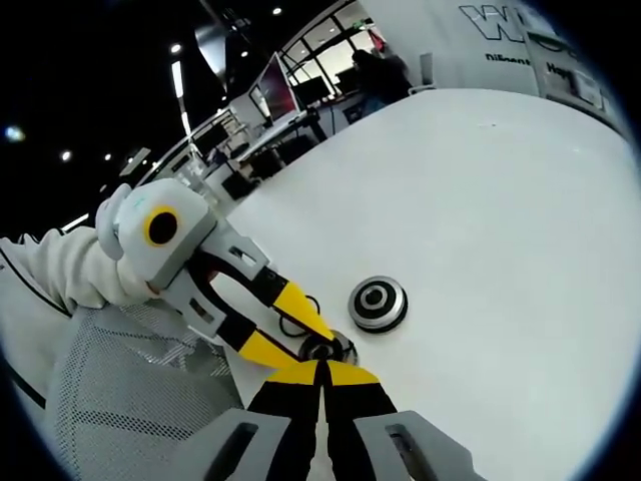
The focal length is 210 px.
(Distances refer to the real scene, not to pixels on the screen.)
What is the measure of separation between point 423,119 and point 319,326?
0.51 m

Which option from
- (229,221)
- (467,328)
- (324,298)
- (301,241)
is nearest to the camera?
(467,328)

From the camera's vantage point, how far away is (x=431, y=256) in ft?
0.55

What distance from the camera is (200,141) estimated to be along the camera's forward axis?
2.51m

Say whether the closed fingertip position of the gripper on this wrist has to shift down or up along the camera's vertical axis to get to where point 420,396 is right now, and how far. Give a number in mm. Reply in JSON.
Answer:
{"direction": "down", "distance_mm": 27}

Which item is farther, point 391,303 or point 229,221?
point 229,221

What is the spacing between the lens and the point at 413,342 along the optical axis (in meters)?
0.13

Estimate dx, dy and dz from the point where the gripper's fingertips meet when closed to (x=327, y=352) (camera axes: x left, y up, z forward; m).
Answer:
(0.001, -0.004, 0.008)

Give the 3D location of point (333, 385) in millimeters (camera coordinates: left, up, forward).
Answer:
(-4, -55, 78)

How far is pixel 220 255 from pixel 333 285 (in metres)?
0.10

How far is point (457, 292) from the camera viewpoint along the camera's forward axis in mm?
135

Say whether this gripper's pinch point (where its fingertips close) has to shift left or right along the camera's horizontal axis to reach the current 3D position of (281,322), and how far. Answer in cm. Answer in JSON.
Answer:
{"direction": "left", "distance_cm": 4.4}

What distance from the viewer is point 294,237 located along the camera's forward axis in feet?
0.93

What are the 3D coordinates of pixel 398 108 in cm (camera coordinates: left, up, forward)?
(-25.0, 48.7, 54.8)

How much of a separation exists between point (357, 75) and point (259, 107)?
3242 millimetres

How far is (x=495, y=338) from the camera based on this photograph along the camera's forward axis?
0.10m

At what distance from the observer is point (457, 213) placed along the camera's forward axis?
0.588ft

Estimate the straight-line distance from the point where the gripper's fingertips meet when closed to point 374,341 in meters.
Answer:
0.04

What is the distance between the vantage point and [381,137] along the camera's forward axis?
0.41 m

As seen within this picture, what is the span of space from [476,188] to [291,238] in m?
0.24

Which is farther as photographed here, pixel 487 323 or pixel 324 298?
pixel 324 298

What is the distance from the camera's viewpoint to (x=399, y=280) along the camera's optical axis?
168mm

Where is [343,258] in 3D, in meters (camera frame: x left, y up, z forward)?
(-0.021, -0.003, 0.216)

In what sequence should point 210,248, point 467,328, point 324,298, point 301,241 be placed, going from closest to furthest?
point 467,328 < point 210,248 < point 324,298 < point 301,241

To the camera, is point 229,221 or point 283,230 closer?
point 283,230

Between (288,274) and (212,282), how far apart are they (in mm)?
169

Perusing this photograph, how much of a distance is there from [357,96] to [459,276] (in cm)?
203.9
